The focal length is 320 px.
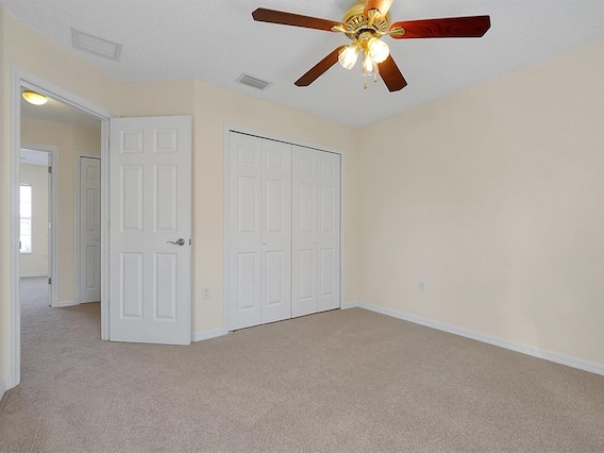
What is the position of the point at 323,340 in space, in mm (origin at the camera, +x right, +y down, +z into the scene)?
(214, 1096, 3058)

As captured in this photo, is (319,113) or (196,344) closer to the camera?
(196,344)

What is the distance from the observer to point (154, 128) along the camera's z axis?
3042 mm

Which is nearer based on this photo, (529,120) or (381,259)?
(529,120)

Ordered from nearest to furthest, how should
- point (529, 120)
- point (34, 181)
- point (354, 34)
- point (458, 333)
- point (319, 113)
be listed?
1. point (354, 34)
2. point (529, 120)
3. point (458, 333)
4. point (319, 113)
5. point (34, 181)

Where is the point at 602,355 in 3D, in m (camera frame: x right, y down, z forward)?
(2.23, 0.96, 2.28)

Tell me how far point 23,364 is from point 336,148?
3746 millimetres

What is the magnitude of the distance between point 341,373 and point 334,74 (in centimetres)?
256

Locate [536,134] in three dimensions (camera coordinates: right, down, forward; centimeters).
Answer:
(199, -78, 263)

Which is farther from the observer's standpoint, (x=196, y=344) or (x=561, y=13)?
(x=196, y=344)

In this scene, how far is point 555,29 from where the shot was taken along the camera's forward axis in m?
2.17

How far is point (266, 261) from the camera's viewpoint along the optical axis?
144 inches

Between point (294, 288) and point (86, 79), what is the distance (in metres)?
2.87

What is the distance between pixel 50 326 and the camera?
3.54m

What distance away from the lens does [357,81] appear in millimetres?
3055

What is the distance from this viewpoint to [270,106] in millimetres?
3633

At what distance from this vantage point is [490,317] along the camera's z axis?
2.94m

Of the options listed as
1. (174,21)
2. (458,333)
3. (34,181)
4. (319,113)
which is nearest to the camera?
(174,21)

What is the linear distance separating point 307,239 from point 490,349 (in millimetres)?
2226

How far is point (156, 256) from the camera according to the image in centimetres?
304

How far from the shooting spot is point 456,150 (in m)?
3.23

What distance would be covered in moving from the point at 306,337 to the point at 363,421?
1426 millimetres

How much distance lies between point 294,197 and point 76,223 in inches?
124
